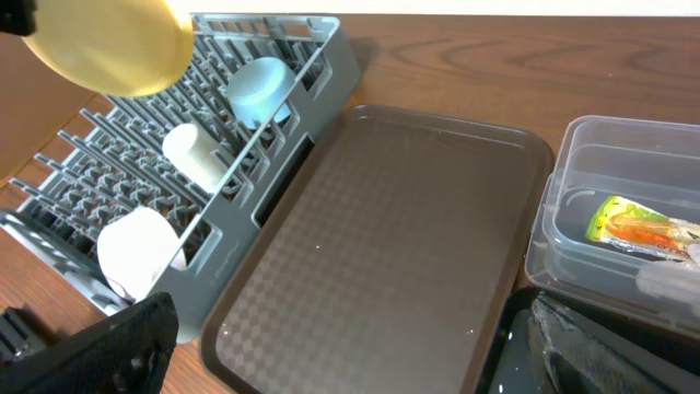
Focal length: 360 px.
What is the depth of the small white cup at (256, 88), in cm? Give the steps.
Physical size ~ 10.5 cm
Edges: (234, 114), (282, 60)
Size in the image = sqrt((282 - 234)**2 + (114 - 60)**2) = 72 px
Distance = focal length * physical size / size in the image = 360 * 10.5 / 72 = 52.5 cm
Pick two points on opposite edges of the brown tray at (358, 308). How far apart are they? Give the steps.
Physical size ~ 29.9 cm
Edges: (269, 220), (503, 307)
Size in the image = sqrt((503 - 269)**2 + (307 - 220)**2) = 250 px
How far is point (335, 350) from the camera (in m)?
0.372
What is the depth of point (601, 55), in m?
0.466
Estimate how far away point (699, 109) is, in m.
0.388
